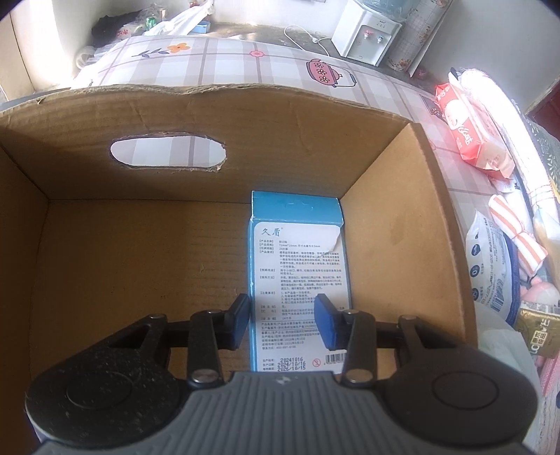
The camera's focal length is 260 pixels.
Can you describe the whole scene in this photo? An open brown cardboard box holds a blue and white package printed with Chinese text, and a black gripper reaches in from the bottom edge. The box sits on a pale surface with small printed designs. Various items, including a red and white package and a dark blue and white one, lie to the right of the box.
Please tell me the depth of pixel (268,15) as seen from the camera. A rough figure will do. Answer in a sentence. Pixel (268,15) has a depth from the camera of 116cm.
Find the distance between pixel (68,324) and the cardboard box seen at (403,252). A rough figure will do. Answer in a sentence. Between pixel (68,324) and the cardboard box seen at (403,252), the distance is 23cm.
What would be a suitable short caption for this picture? A black gripper reaches toward a blue and white package in an open cardboard box.
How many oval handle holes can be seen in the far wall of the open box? There is one oval handle hole.
How far is pixel (501,231) away from pixel (366,132)? A rough figure will do. Answer in a sentence. Measured point to point, pixel (501,231) and pixel (366,132) are 24cm apart.
Report the depth value at the cardboard box seen at (403,252). A rough figure will do. Answer in a sentence. From where the picture was taken, the cardboard box seen at (403,252) is about 13cm away.
